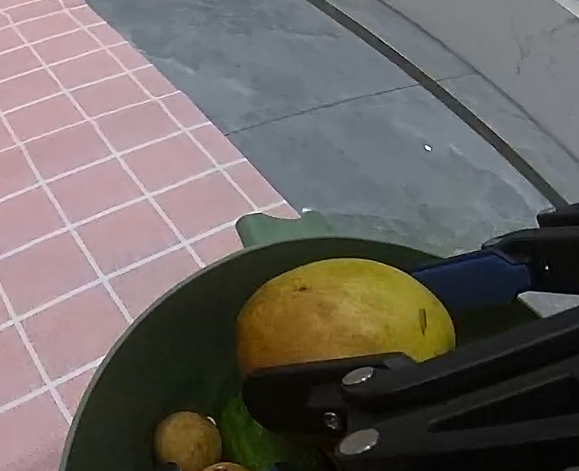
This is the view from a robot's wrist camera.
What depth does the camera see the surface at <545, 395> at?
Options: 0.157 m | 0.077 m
0.077 m
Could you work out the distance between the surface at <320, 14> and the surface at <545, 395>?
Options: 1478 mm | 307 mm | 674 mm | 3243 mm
1478 mm
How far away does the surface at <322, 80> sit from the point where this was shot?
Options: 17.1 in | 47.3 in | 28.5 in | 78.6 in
47.3 in
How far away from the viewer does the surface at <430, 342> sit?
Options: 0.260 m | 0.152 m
0.152 m
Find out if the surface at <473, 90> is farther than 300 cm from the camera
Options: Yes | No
No
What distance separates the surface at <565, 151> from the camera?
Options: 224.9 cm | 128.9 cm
128.9 cm
